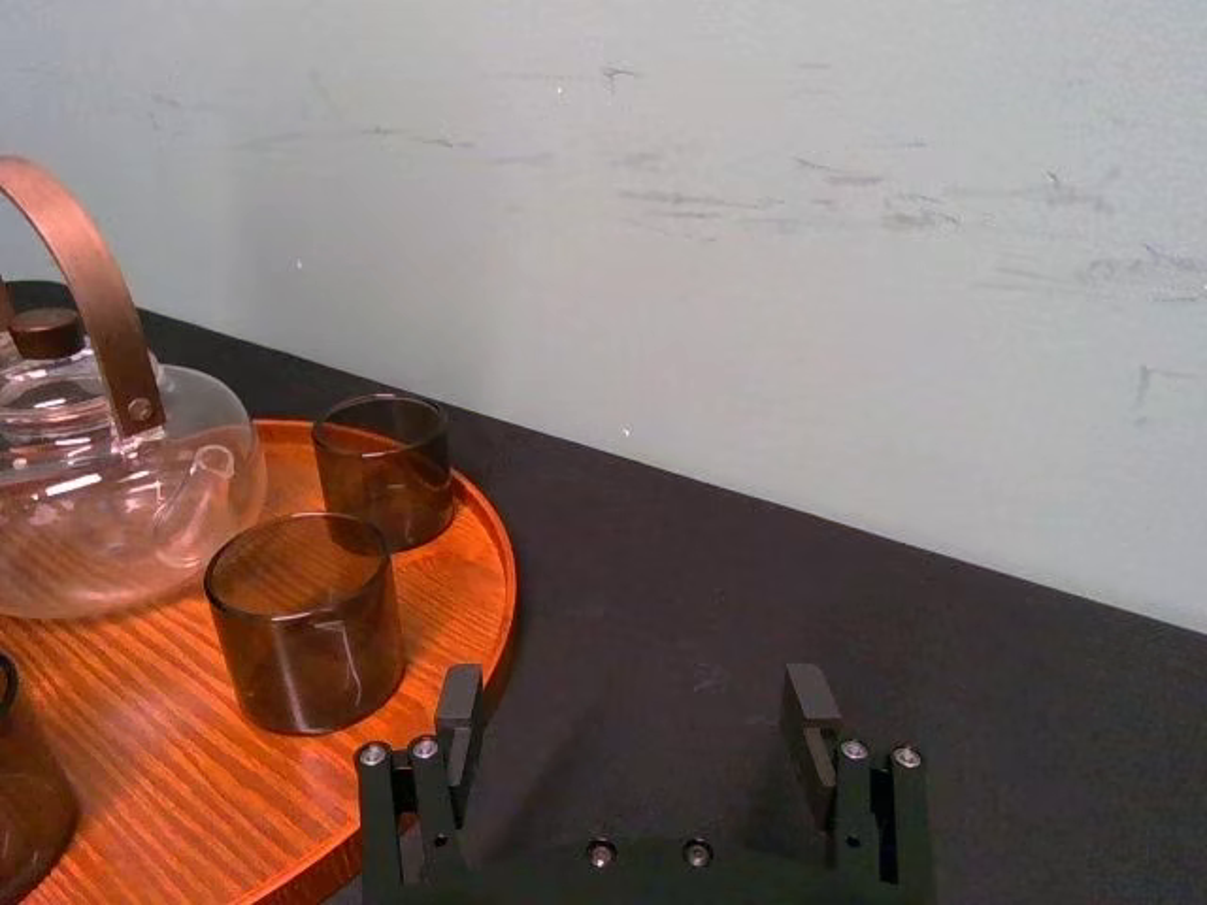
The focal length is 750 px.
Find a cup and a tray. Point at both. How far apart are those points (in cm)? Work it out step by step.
Cup: at (312, 613), depth ≈ 25.1 cm
Tray: at (208, 809), depth ≈ 25.3 cm
Gap across the image ≈ 7.8 cm
Depth gap = 25.3 - 25.1 = 0.2 cm
Distance = sqrt(gap across the image^2 + depth gap^2) = sqrt(7.8^2 + 0.2^2) = 7.8 cm
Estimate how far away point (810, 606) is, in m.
0.364
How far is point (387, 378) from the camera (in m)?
0.589
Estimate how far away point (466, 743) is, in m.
0.157
